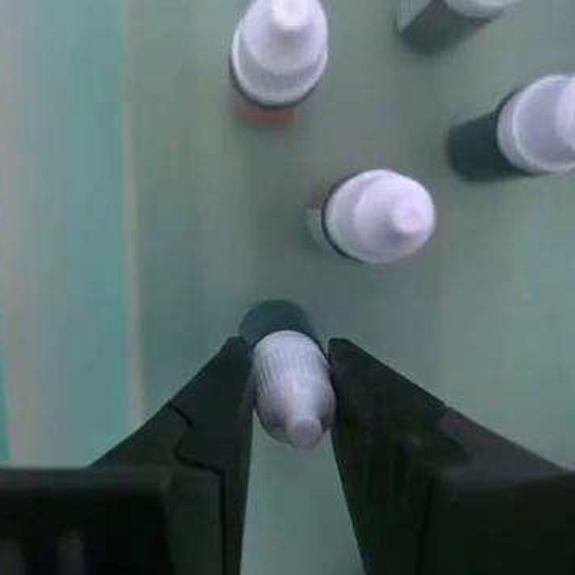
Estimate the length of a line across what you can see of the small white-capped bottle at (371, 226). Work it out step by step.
True size ≈ 1.7 cm
Edges: (371, 170), (371, 262)
Size in pixels = 262 − 170 = 92 px
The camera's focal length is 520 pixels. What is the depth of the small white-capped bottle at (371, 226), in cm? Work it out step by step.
Distance = focal length × true size / size in pixels = 520 × 1.7 / 92 = 9.6 cm
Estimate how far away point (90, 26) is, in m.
0.121
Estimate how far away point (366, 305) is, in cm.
12.8
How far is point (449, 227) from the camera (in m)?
0.126
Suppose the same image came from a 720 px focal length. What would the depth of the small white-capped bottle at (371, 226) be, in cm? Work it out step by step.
Distance = focal length × true size / size in pixels = 720 × 1.7 / 92 = 13.3 cm
